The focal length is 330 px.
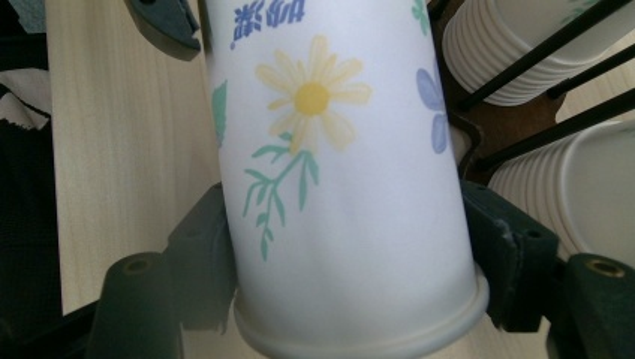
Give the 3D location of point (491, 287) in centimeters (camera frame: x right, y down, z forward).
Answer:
(3.6, 2.2, 6.6)

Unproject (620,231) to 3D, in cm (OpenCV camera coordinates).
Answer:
(10.9, 1.9, 11.6)

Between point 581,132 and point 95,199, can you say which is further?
point 95,199

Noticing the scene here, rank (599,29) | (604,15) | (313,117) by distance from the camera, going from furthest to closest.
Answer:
1. (599,29)
2. (604,15)
3. (313,117)

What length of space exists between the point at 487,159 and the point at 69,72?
239mm

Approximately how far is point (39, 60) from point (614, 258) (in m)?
0.436

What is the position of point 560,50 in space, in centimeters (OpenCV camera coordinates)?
(11.2, -5.9, 14.8)

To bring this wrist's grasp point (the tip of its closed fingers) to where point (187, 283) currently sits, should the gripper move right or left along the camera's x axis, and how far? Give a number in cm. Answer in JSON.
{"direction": "left", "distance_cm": 3.2}

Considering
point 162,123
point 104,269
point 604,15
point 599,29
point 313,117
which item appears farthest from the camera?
point 162,123

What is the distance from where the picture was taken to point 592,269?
5.2cm

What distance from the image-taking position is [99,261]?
163 mm

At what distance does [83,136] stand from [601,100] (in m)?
0.328

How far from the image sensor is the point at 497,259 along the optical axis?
0.209 ft

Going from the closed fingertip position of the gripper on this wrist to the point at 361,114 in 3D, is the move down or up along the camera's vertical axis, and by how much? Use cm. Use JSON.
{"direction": "up", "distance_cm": 1.7}

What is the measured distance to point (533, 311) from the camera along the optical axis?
0.062 metres

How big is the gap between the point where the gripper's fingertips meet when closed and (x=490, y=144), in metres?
0.126

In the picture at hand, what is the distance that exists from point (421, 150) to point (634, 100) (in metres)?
0.103

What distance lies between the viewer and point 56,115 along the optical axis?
0.176 meters

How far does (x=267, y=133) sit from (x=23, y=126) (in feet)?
0.909

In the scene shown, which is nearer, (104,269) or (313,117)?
(313,117)

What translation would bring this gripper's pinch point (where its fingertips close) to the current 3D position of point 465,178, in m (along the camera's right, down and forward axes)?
(0.077, -0.007, 0.075)

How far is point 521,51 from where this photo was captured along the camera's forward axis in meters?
0.157

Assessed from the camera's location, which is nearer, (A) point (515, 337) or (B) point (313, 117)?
(B) point (313, 117)

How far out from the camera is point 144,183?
0.174 m

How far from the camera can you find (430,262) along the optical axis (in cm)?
5.3

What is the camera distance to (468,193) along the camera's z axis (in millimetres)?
78

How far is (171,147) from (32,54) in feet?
0.837
